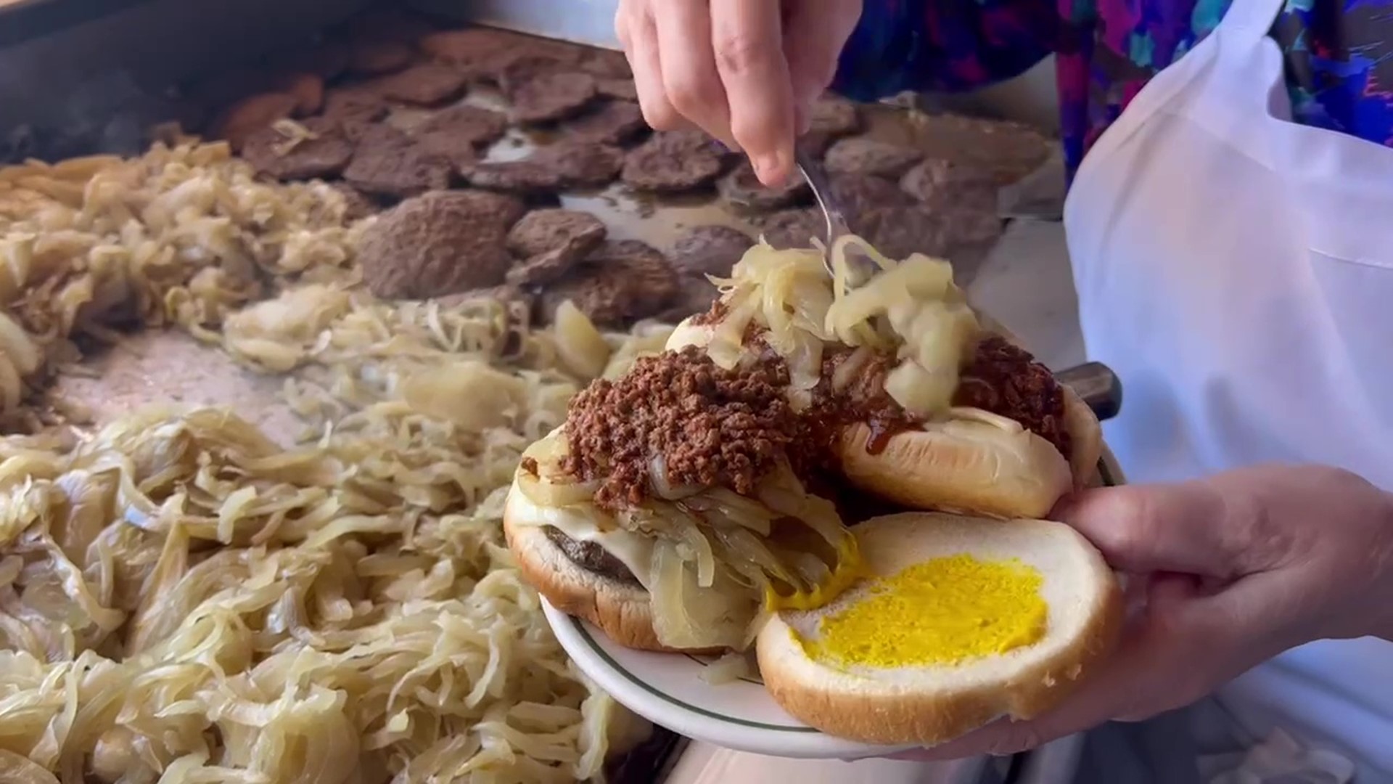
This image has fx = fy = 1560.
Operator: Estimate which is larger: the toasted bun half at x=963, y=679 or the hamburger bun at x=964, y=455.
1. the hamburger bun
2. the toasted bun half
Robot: 1. the hamburger bun
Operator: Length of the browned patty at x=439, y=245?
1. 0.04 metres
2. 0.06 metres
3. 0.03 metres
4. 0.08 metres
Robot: 4. 0.08 metres
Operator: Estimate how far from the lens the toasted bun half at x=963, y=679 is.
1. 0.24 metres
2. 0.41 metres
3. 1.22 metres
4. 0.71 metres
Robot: 2. 0.41 metres
